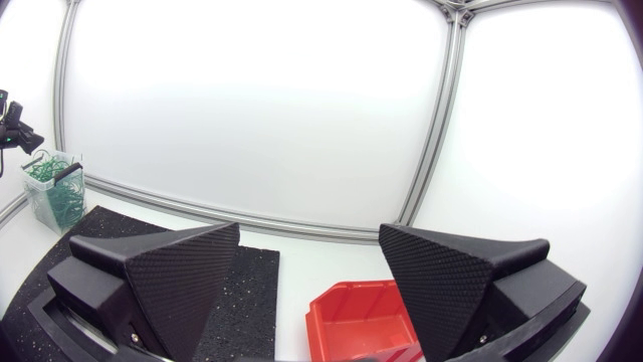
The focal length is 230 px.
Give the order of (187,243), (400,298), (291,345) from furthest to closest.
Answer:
1. (400,298)
2. (291,345)
3. (187,243)

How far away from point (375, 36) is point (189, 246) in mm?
599

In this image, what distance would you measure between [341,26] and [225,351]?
2.363ft

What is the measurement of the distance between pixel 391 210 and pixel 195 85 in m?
0.67

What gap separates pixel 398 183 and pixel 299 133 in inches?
12.80

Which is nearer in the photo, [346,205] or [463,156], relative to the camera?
[463,156]

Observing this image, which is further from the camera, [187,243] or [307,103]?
[307,103]

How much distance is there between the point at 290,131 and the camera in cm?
57.4

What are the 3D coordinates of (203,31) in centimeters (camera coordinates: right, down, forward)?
(-27.7, -35.3, 45.8)

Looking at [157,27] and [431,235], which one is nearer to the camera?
[431,235]

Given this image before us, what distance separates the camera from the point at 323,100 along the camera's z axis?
1.805 feet

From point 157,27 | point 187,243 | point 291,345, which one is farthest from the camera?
point 157,27

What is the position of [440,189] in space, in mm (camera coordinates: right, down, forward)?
(347, 54, 548)

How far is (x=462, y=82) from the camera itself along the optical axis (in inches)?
18.85

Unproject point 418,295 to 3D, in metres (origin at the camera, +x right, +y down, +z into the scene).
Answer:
(0.041, 0.048, 0.072)

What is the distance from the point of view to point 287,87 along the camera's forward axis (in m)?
0.53

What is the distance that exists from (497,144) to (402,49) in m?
0.34

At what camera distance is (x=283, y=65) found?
51.2 centimetres

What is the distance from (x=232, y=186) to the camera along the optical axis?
617 millimetres

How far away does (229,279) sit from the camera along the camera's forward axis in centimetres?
42.5

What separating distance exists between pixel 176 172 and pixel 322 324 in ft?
1.82

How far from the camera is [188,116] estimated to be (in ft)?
1.76

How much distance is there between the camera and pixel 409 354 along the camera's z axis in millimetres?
263
